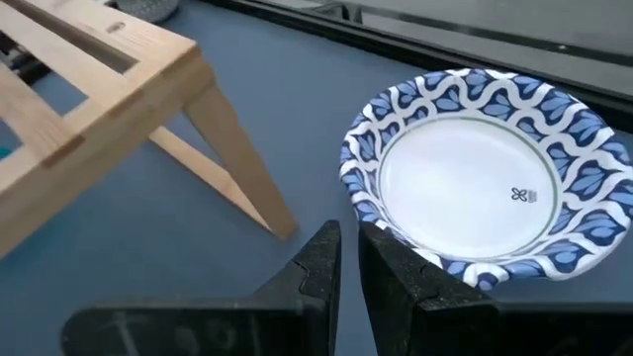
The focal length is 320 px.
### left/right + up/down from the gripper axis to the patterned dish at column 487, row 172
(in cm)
right 12.3 cm and down 3.0 cm

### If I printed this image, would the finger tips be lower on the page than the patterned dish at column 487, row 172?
yes

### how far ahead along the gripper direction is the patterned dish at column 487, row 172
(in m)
0.148 m

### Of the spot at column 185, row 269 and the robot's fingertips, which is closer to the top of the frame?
the robot's fingertips

